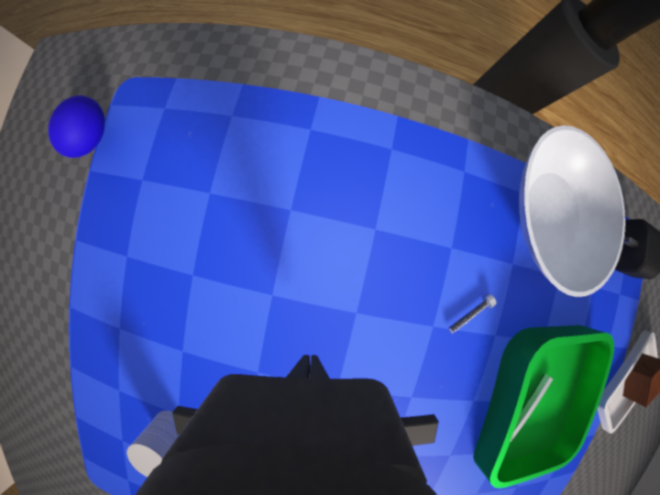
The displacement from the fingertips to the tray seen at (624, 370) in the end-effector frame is 30.9 centimetres to the right, 6.7 centimetres down and 3.0 centimetres forward.
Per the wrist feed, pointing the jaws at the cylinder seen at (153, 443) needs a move down.
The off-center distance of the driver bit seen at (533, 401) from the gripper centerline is 16.5 centimetres to the right.
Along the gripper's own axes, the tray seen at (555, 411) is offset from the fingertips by 20.5 centimetres to the right, 8.3 centimetres down and 3.0 centimetres forward.
